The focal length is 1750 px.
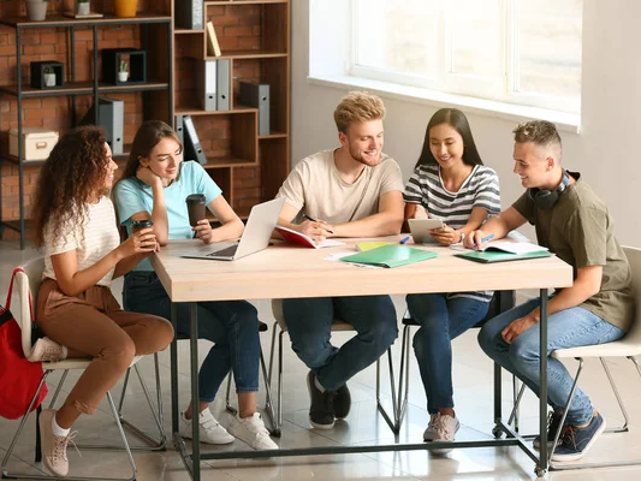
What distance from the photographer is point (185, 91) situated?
38.5 ft

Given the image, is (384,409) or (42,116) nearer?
(384,409)

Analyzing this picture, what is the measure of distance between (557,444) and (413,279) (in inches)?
36.7

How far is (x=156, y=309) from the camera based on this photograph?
5.93 m

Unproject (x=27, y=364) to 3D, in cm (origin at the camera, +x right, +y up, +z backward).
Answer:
(-90, -38, -538)

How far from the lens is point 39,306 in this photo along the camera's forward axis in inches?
216

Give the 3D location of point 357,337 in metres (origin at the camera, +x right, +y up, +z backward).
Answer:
(0.13, -0.33, -5.90)

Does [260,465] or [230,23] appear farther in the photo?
[230,23]

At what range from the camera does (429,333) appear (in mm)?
5833

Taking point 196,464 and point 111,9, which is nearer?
point 196,464

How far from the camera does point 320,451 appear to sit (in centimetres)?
574

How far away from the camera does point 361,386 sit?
22.7 ft

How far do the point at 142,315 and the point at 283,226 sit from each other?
0.61 meters

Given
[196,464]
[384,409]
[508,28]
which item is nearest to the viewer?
[196,464]

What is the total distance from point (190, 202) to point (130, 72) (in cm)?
564

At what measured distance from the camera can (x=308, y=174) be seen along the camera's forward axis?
6.33 m

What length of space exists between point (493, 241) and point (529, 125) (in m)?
0.49

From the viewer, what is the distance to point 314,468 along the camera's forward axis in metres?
5.69

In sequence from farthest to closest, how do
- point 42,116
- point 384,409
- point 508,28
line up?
point 42,116, point 508,28, point 384,409

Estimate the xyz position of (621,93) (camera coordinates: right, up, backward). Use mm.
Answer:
(1391, 682, -8107)

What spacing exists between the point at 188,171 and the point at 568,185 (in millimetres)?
1419

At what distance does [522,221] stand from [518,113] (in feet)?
10.0

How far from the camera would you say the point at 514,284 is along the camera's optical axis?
17.3ft
